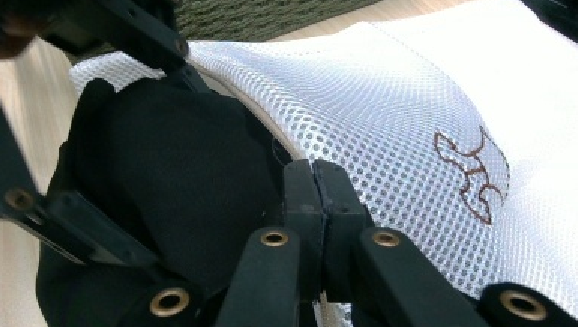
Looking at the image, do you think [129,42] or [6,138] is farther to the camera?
[129,42]

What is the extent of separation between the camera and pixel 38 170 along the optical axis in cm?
24.3

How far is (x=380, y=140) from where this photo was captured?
0.530 ft

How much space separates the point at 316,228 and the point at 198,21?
9.85 inches

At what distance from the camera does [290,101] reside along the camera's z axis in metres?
0.154

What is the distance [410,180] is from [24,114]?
30.8 cm

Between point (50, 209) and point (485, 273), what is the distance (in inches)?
7.05

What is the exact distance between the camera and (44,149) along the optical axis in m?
0.253

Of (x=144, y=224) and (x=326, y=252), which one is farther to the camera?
(x=144, y=224)

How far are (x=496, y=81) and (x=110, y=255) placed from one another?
33.9 cm

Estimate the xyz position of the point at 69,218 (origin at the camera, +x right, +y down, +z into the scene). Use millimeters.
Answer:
(-66, 16, 95)

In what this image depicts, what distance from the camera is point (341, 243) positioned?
0.265 ft

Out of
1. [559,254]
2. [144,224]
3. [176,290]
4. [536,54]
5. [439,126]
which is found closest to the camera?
[176,290]

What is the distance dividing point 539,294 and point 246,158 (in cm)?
11.7

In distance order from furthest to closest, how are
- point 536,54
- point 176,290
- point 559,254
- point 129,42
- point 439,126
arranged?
point 536,54
point 559,254
point 439,126
point 129,42
point 176,290

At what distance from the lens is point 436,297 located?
0.180 feet

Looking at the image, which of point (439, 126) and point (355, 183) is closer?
point (355, 183)

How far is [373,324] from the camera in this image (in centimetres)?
6.9

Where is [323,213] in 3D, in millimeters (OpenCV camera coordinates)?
(9, 13, 81)

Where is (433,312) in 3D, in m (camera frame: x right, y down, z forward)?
(0.023, 0.024, 0.052)

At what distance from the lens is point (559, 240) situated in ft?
0.756

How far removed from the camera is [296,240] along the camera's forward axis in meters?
0.071

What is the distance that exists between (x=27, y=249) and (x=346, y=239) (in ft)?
0.762
